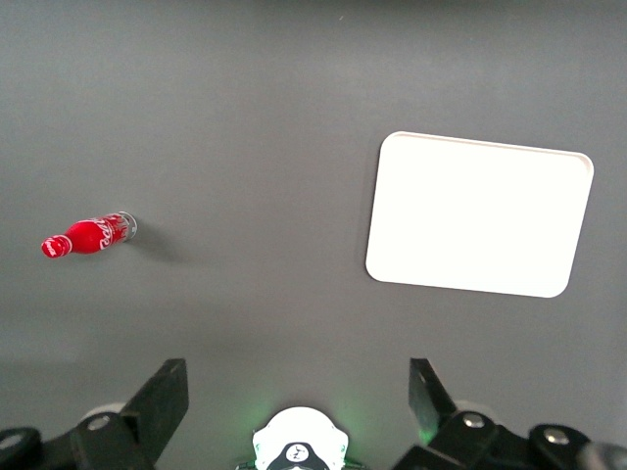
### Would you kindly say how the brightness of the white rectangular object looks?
Very bright, nearly overexposed.

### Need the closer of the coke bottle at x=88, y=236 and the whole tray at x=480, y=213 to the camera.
the coke bottle

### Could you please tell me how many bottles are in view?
Just one bottle.

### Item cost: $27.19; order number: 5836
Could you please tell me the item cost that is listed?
The item cost is $27.19.

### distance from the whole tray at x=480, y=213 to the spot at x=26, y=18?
around 814 mm

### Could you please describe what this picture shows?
A gray surface holds a small red bottle on the left and a white rounded rectangular object on the right, with black gripper parts along the bottom edge.

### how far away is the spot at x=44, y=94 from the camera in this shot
around 618 mm

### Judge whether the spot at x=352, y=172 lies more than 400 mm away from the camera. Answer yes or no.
yes

